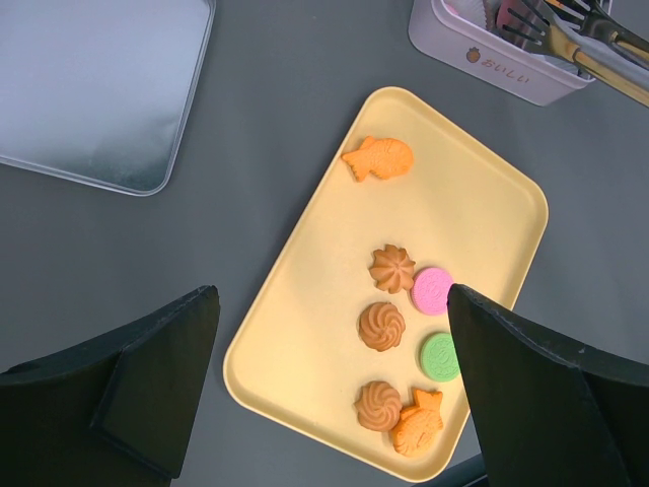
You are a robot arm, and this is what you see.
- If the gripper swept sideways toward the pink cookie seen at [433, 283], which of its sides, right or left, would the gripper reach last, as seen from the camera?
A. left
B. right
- B. right
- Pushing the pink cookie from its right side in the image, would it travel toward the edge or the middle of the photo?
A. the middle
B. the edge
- A. the middle
